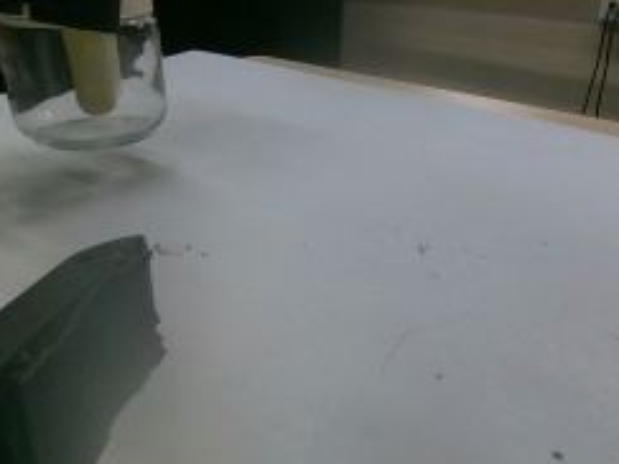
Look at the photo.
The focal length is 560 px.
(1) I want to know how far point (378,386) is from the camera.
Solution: It's roughly 0.194 metres from the lens.
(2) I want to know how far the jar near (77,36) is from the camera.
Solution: It's roughly 0.299 metres from the lens.
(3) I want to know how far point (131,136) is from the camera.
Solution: It's roughly 0.338 metres from the lens.
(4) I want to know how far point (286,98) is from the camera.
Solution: It's roughly 0.499 metres from the lens.
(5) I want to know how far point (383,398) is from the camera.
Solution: It's roughly 0.190 metres from the lens.
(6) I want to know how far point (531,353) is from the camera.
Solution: It's roughly 0.203 metres from the lens.
